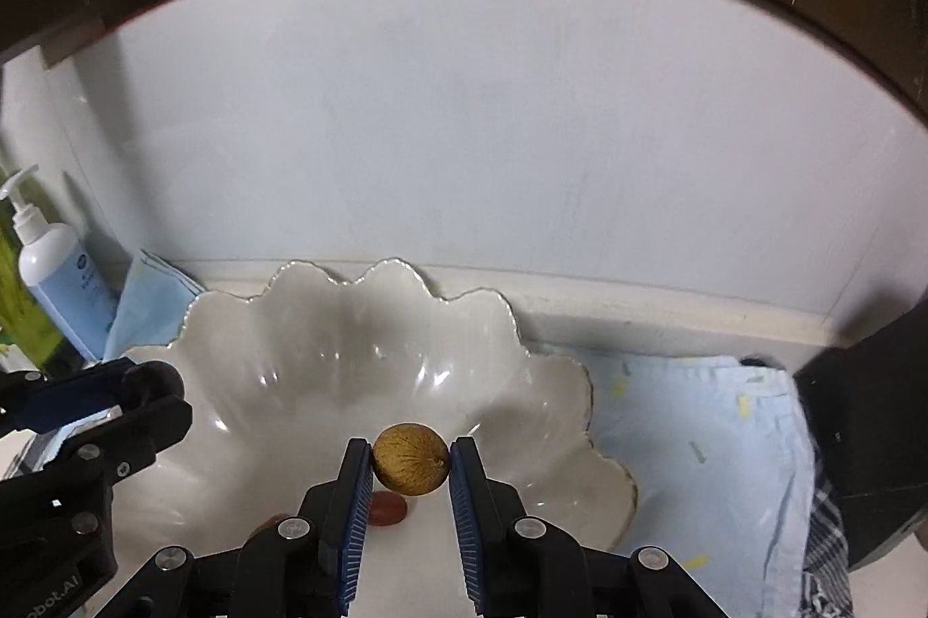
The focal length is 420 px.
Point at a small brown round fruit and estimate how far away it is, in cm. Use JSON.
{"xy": [410, 456], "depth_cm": 11.2}
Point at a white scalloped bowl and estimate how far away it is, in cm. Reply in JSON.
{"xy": [316, 362], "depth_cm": 25.6}
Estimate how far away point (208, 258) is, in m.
0.281
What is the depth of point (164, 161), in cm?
21.7
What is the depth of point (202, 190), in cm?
23.4
